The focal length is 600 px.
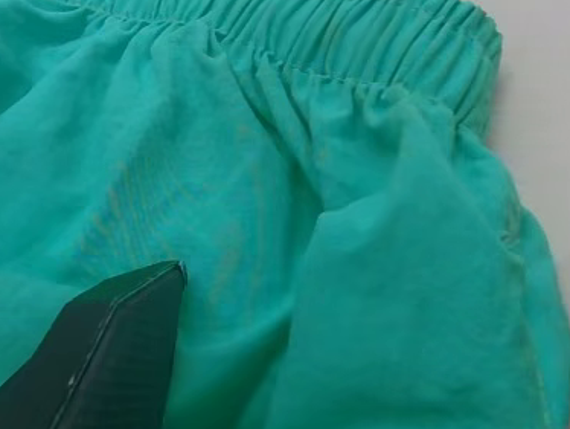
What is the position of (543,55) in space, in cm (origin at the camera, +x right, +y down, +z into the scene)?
(5.2, -3.2, 11.8)

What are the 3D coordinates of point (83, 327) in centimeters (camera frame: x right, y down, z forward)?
(-2.4, 1.3, 7.2)

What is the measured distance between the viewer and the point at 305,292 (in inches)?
3.54

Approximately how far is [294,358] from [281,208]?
2.7 cm

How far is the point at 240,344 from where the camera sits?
0.092 m

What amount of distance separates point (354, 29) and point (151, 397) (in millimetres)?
72

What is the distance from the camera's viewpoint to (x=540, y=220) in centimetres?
10.8

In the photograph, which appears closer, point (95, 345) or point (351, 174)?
point (95, 345)

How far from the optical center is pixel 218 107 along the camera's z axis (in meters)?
0.111

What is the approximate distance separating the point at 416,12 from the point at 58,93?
0.070m

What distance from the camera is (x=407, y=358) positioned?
8.2cm

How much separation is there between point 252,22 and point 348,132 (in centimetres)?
3.2

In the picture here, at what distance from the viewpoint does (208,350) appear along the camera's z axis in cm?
9.3

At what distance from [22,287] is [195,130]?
39 mm

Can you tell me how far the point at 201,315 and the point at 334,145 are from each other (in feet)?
0.117

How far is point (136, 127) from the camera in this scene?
0.362ft

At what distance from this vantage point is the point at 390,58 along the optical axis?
107 mm

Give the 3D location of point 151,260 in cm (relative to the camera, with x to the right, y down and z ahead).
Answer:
(-2.2, 0.8, 10.2)

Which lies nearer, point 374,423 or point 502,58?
point 374,423

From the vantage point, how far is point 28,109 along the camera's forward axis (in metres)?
0.118
